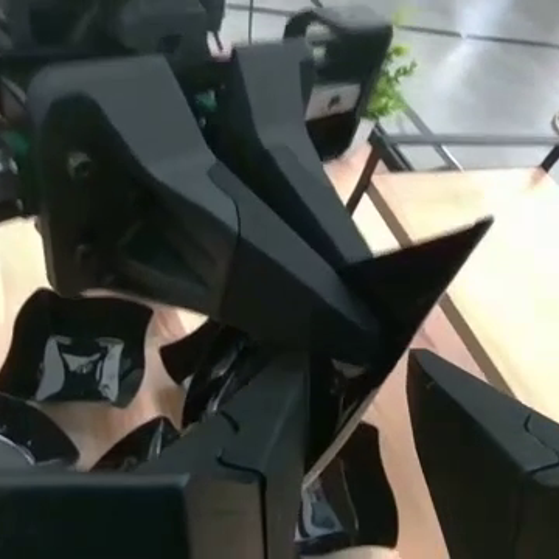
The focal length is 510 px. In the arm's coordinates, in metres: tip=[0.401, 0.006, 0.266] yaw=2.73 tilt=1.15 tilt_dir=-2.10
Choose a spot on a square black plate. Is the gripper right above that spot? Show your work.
Square black plate: at (426, 280)
Spot straight below the gripper: (360, 364)
Gap right in the picture: about 0.005 m
Gap up in the picture: about 0.002 m
Picture right, in the arm's axes = (cos(yaw), sin(yaw)) = (cos(2.73), sin(2.73)) = (-0.916, 0.400)
Picture up, in the arm's axes = (-sin(yaw), cos(yaw)) = (-0.400, -0.916)
Move = gap right * picture right + gap up * picture up = 0.005 * (-0.916, 0.400) + 0.002 * (-0.400, -0.916) = (-0.005, 0.000) m
Goal = tip + move = (0.401, 0.006) + (-0.005, 0.000) = (0.396, 0.006) m
Distance to move = sqrt((-0.005)^2 + 0.000^2) = 0.005 m
Lined up (within 0.02 m)? 0.005 < 0.02, so yes
